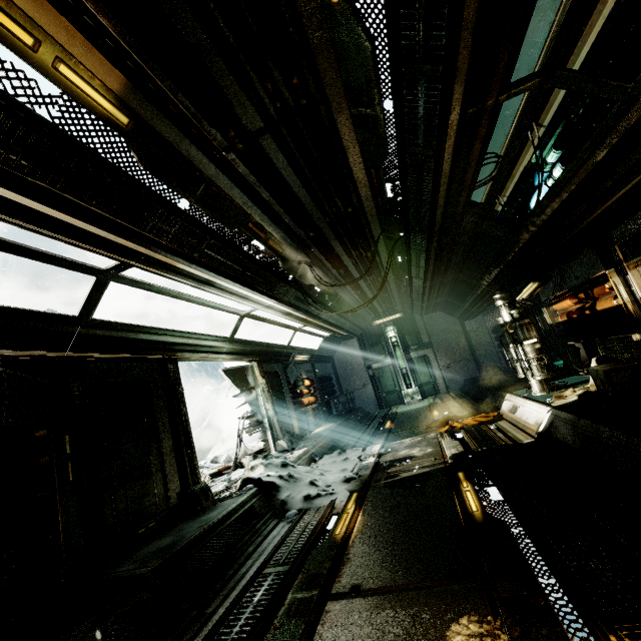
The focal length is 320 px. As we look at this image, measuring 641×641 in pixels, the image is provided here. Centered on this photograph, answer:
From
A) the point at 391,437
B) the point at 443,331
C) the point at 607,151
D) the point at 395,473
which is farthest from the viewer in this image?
the point at 443,331

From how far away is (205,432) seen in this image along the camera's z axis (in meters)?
21.4

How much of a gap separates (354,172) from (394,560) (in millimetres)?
4832

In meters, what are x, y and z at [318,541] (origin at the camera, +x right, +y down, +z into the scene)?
(-0.02, 2.95, 4.29)

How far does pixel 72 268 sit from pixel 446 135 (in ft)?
15.0

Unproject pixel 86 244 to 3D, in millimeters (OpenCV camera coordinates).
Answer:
(-2608, -843, 3574)

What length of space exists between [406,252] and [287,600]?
21.9 ft

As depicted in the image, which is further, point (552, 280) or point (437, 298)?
point (437, 298)

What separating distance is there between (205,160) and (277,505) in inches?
215

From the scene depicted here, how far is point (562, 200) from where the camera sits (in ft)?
14.7

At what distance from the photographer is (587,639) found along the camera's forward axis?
1993 millimetres

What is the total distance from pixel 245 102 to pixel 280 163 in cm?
107

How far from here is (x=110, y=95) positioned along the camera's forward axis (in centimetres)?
273

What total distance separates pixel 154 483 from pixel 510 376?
11886 mm

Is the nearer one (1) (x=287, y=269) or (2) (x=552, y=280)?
(1) (x=287, y=269)

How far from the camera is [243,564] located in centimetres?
410

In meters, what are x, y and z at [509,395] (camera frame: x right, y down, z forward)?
(4.83, 1.91, 8.20)

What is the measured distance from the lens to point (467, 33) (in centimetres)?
240

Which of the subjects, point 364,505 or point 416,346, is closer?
point 364,505

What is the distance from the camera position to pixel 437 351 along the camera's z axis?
646 inches

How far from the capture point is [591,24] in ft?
10.5

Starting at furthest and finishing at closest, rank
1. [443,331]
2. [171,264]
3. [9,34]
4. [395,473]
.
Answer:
[443,331] → [395,473] → [171,264] → [9,34]

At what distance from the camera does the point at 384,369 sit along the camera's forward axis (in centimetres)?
1706
